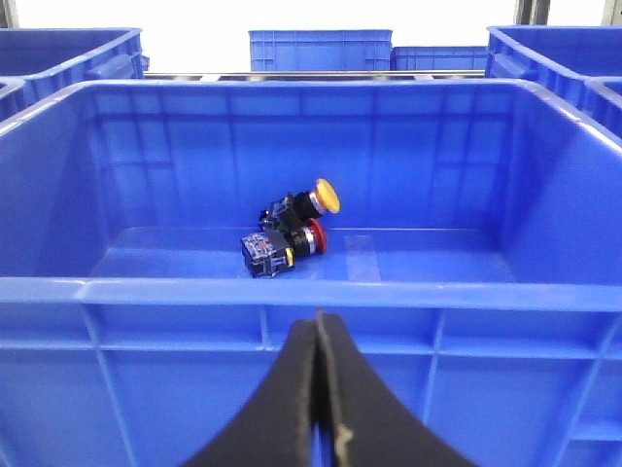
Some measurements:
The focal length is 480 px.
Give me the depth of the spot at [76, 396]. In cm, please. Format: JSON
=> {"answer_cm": 21.6}
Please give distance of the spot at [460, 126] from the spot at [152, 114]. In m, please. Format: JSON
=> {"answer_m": 0.296}
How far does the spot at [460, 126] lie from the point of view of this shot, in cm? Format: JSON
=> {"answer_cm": 46.0}
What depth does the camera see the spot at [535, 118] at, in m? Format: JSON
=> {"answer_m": 0.411}
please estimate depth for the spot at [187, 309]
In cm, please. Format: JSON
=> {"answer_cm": 18.8}
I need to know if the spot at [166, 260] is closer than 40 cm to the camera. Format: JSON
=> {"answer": false}
